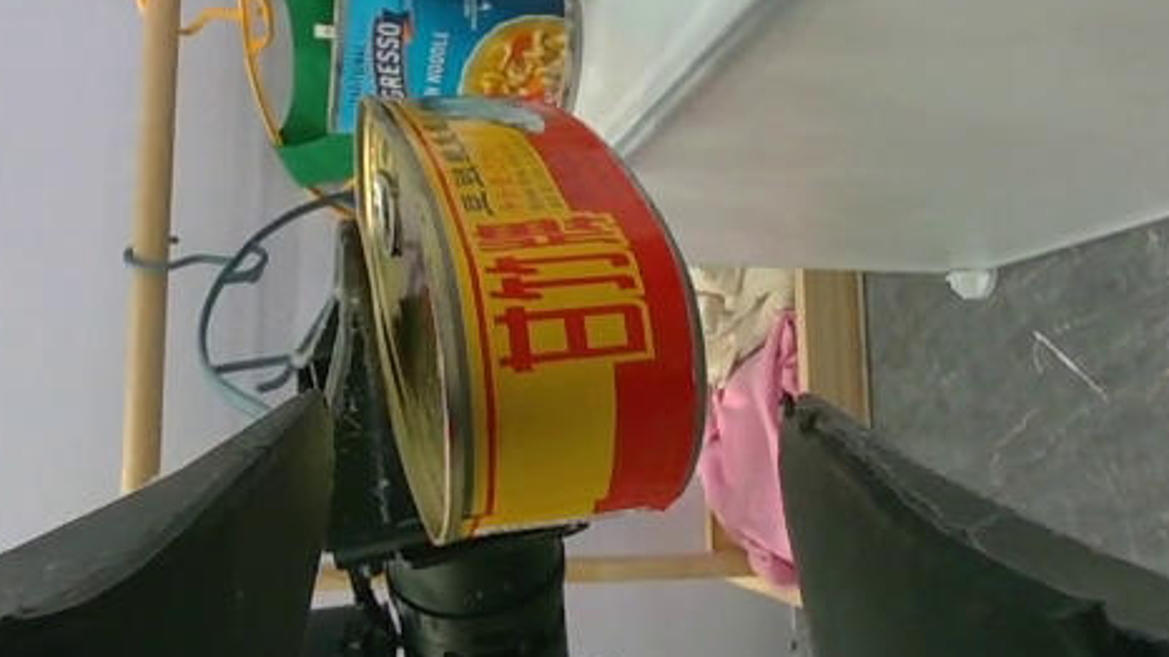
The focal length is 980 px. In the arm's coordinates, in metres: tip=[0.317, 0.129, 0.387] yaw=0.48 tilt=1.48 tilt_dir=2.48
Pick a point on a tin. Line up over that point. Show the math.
Tin: pixel (528, 272)
Where the gripper would land: (552, 422)
Error right in the image ~ -0.003 m
Error up in the image ~ 0.024 m
Image right, in the arm's axes = (cos(yaw), sin(yaw)) = (cos(0.48), sin(0.48)) = (0.887, 0.462)
Image up, in the arm's axes = (-sin(yaw), cos(yaw)) = (-0.462, 0.887)
Move = error right * image right + error up * image up = -0.003 * (0.887, 0.462) + 0.024 * (-0.462, 0.887) = (-0.014, 0.020) m
Target = tip + move = (0.317, 0.129) + (-0.014, 0.020) = (0.303, 0.149) m
Length of the move = sqrt((-0.014)**2 + 0.020**2) = 0.024 m
Already lined up (within 0.02 m)? 0.024 >= 0.02, so no
